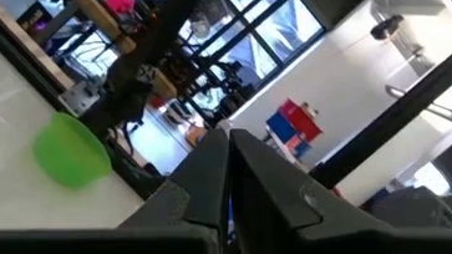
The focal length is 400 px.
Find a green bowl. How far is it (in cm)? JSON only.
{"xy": [71, 156], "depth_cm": 53.8}
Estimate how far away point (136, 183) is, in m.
0.726
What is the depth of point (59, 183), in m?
0.533
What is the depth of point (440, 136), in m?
3.861
